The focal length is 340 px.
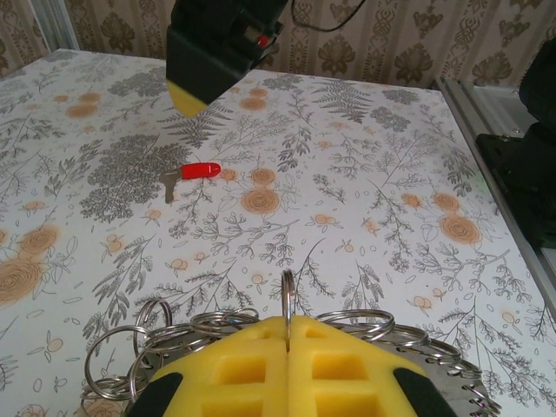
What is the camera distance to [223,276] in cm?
28.0

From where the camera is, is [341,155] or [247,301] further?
[341,155]

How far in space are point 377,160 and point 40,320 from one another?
0.370 m

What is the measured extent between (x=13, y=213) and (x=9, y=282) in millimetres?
86

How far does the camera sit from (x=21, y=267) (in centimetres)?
27.5

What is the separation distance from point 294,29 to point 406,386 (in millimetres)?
649

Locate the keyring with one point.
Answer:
[287,291]

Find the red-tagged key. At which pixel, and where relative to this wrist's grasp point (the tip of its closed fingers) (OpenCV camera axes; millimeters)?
[201,170], offset (-89, -76, 277)

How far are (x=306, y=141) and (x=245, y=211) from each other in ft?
0.499

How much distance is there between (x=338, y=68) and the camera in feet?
2.095

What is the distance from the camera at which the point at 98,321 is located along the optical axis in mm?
245

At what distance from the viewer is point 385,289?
0.280m

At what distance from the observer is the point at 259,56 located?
0.796 ft

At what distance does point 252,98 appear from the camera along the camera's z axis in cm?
52.2

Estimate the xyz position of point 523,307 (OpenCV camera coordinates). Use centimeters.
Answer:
(19.8, 8.1, 27.4)

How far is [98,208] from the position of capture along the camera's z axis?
32.9 cm

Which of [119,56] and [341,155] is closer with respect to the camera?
[341,155]

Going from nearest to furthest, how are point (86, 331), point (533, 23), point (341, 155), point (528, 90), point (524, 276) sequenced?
point (86, 331), point (524, 276), point (528, 90), point (341, 155), point (533, 23)

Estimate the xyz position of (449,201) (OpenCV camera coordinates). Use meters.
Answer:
(0.184, -0.008, 0.368)
